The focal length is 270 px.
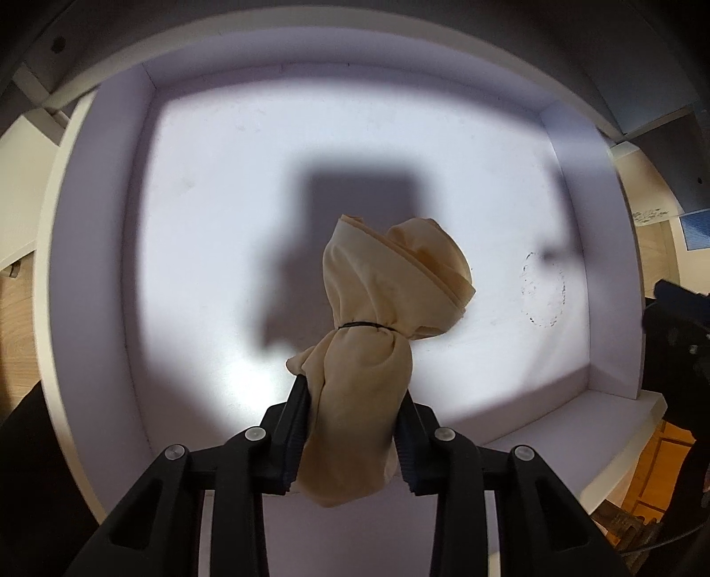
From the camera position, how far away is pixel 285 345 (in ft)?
0.481

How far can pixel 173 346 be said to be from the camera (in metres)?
0.133

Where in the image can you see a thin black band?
(361,323)

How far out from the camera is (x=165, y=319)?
5.21 inches

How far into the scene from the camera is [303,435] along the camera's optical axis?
0.087 meters

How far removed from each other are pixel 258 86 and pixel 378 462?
0.244 metres

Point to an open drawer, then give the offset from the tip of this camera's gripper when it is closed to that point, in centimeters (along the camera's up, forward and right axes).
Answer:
(213, 231), offset (8.0, 0.9, -7.8)

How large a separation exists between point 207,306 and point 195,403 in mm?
58

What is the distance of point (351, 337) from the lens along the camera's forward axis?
3.65 inches

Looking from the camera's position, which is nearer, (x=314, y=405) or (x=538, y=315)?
(x=314, y=405)

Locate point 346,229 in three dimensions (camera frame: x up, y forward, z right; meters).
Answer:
(0.028, 0.093, -0.001)

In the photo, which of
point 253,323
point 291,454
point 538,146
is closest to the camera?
point 291,454

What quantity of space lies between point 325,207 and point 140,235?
0.120 metres

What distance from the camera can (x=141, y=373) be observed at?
0.127 m

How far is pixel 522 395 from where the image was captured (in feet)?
0.587

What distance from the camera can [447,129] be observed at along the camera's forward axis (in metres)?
0.174

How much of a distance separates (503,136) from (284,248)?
0.746 feet

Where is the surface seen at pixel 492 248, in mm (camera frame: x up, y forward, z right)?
(45, 176, 105)

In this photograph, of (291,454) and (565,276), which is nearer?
(291,454)
